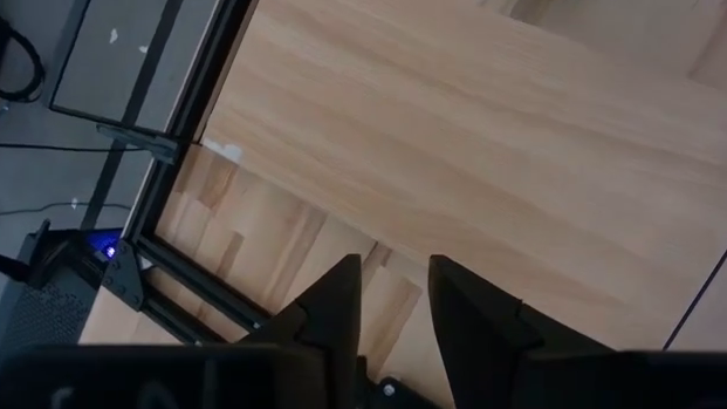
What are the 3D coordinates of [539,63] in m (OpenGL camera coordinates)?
(0.129, 0.103, -0.277)

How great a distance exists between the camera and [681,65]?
29.0cm

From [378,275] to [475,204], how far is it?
4.59 inches

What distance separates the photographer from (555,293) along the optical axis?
0.272 m

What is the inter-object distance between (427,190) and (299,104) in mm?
134

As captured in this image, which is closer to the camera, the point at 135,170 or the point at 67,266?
the point at 67,266

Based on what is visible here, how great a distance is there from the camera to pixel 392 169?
30.5cm

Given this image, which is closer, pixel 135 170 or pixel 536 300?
pixel 536 300

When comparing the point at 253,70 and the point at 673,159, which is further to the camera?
the point at 253,70

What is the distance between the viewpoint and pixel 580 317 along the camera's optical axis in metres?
0.267

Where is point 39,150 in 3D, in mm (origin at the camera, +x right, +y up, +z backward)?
(-1400, 233, -1624)

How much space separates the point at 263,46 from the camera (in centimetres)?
34.0

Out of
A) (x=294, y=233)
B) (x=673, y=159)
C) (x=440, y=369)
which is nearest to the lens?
(x=673, y=159)

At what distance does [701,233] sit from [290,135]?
31.1 centimetres

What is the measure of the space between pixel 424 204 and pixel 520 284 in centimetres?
9.2

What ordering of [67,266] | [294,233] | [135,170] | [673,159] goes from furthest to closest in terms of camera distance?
[135,170] → [67,266] → [294,233] → [673,159]

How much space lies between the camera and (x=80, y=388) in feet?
0.115

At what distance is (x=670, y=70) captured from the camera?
292 millimetres

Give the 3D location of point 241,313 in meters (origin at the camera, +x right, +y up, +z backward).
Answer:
(-0.120, -0.107, -0.371)

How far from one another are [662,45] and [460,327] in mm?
337

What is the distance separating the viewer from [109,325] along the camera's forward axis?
43.7cm

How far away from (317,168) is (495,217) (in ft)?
0.489

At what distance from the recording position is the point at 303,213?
1.226ft
